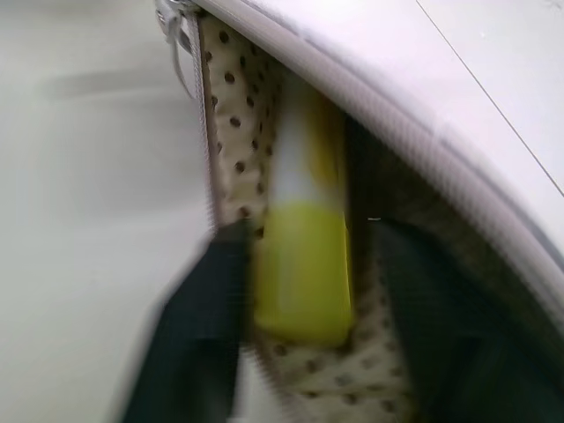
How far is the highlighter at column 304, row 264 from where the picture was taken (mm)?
Estimated at 91 mm.
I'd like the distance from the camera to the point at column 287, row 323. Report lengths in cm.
That's 8.6 cm.
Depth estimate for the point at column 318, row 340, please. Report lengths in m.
0.088 m or so.
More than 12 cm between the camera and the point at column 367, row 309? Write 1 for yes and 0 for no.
0
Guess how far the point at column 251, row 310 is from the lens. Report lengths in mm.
That's 85 mm.
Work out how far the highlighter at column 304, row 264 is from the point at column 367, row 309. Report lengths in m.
My estimate is 0.020 m.
